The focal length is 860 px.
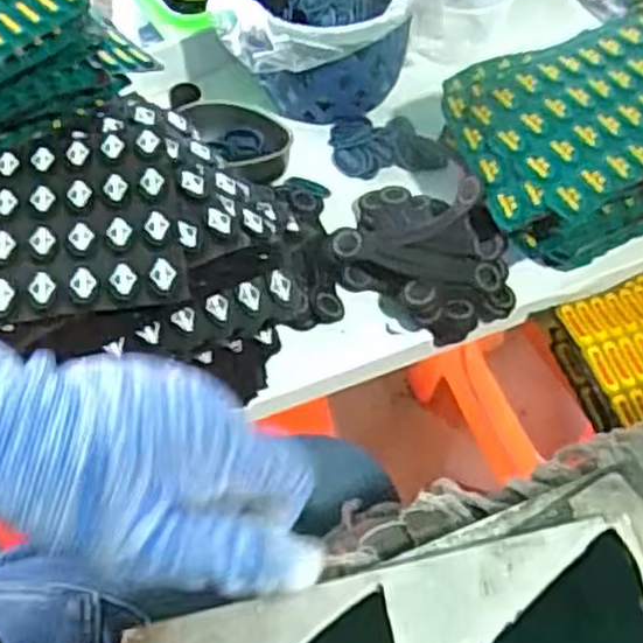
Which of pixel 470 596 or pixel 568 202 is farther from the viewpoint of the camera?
pixel 568 202

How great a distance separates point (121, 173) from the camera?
1.739ft

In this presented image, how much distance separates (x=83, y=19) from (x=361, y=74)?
0.263 m

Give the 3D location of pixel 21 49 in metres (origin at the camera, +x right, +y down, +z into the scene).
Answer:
(-0.198, -0.179, 0.549)

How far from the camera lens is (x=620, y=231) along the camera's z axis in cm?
70.9

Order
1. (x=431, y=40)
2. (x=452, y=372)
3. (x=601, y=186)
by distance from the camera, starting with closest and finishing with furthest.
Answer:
(x=601, y=186)
(x=431, y=40)
(x=452, y=372)

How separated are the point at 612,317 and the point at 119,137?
1.284 ft

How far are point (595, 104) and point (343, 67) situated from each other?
0.209m

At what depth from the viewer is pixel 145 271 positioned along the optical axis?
0.494 metres

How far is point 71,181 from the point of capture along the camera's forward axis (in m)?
0.533

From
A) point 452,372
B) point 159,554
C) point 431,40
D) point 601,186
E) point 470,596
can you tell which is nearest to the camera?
point 159,554

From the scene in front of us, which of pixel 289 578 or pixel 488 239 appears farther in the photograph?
pixel 488 239

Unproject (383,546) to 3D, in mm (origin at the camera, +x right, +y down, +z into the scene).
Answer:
(26, 95, 370)

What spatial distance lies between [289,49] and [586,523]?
490 mm

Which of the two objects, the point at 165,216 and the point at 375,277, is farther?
the point at 375,277

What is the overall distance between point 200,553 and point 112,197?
305 mm

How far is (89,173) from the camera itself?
53.6cm

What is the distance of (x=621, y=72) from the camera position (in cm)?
69.6

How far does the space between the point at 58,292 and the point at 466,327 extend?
32.4 centimetres

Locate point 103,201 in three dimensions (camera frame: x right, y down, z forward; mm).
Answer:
(-135, -74, 522)

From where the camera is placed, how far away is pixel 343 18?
720 millimetres

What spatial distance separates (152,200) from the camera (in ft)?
1.728

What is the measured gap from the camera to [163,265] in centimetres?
49.3
